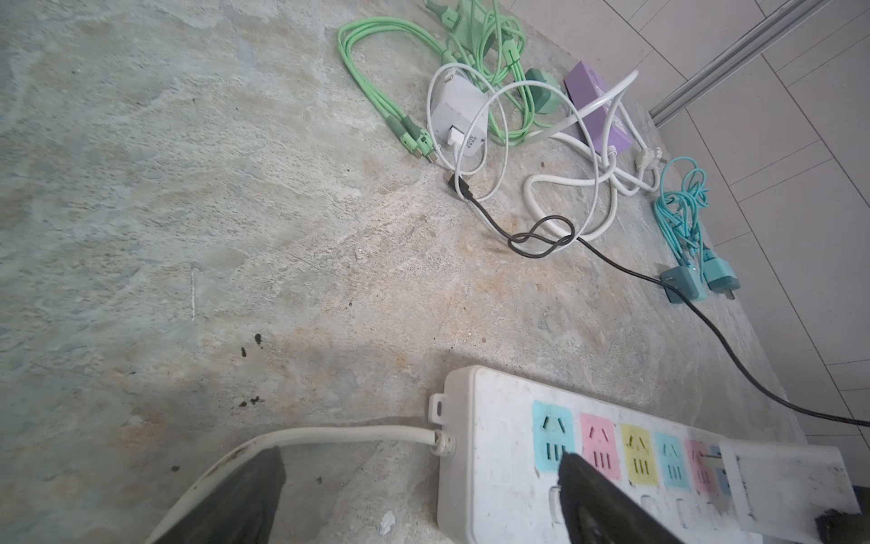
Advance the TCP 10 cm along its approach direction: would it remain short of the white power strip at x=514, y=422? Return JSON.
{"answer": false}
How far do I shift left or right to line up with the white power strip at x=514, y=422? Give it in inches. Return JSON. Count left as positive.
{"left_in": -2.1}
